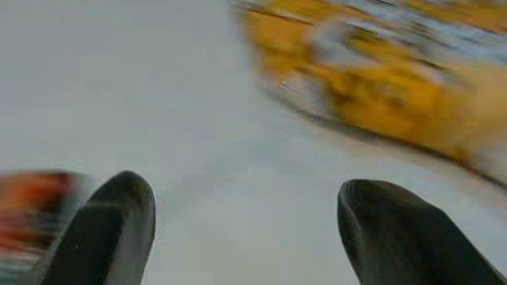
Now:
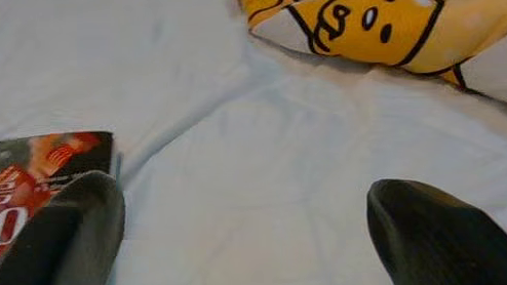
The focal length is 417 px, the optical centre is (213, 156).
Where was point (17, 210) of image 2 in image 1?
hidden
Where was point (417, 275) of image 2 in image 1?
on the gripper
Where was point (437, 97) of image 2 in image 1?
[444, 179]
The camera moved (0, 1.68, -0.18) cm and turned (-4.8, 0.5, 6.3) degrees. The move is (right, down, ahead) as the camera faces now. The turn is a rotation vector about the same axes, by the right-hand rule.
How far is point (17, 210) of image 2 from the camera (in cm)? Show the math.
Match in image 1: hidden, so can't triangulate
Estimated depth ≈ 24.1 cm
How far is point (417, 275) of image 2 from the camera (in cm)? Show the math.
Match in image 1: it moves with the camera, so can't triangulate
Estimated depth ≈ 8.1 cm
